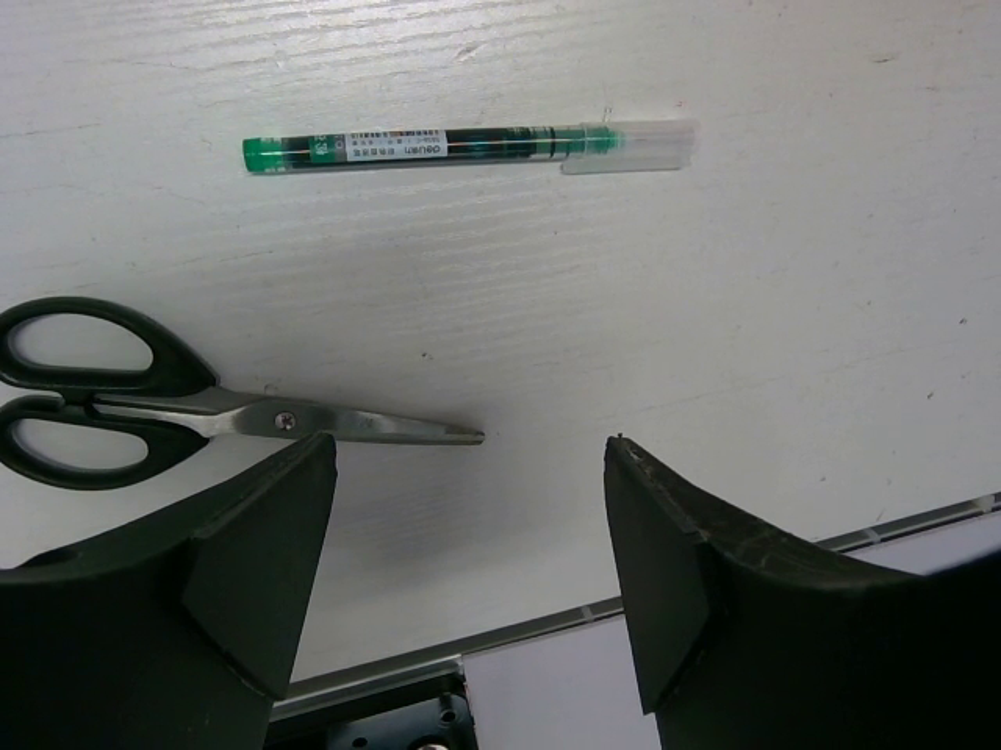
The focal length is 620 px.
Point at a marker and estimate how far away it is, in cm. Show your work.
Pixel: (591, 147)
Edge pixels: (245, 159), (693, 145)
Size in pixels = √((693 − 245)² + (159 − 145)²) = 448 px
Actual size ≈ 14.4 cm
Distance from the camera = focal length × actual size / size in pixels = 620 × 14.4 / 448 = 19.9 cm
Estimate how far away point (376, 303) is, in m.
0.206
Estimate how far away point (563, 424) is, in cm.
23.9
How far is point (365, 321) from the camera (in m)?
0.207
